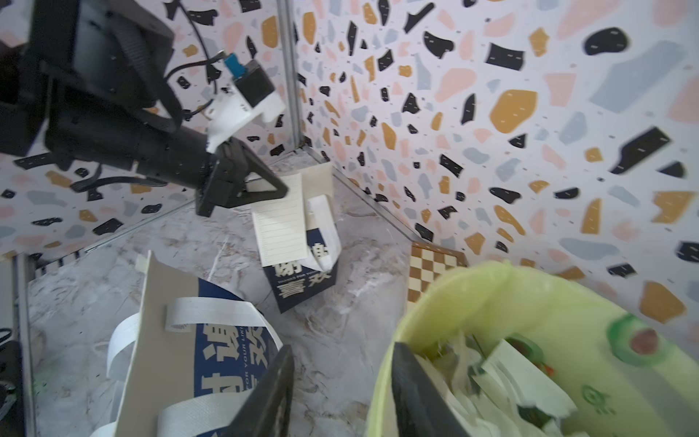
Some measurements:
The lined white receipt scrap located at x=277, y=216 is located 24.7cm from the end effector's fingertips.
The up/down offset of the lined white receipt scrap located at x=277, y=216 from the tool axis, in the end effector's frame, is 5.4cm down.
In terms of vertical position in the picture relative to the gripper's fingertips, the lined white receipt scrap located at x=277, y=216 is further up.
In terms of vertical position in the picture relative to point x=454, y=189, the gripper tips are further down.
